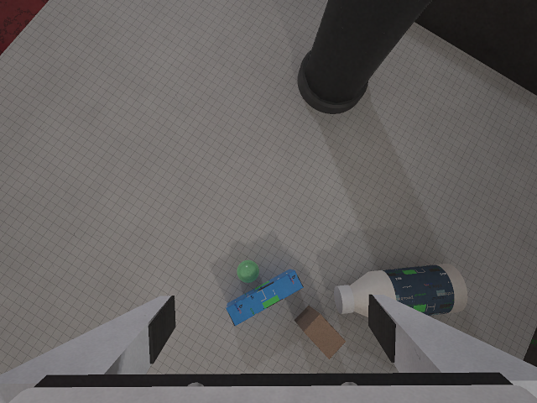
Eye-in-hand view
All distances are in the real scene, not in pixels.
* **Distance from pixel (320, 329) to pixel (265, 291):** 6.6cm
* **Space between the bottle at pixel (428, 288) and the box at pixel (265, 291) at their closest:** 3.9cm
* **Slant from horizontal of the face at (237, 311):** 0°
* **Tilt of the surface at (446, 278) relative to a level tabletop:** 31°
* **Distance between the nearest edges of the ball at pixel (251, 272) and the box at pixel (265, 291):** 0.9cm
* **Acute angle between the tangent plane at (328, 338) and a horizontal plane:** 0°
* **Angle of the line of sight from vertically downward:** 10°
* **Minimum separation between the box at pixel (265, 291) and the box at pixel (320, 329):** 2.7cm
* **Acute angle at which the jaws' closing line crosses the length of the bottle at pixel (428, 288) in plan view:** 5°
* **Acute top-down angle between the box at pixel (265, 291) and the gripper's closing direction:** 27°
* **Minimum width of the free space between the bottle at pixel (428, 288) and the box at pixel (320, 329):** 1.7cm
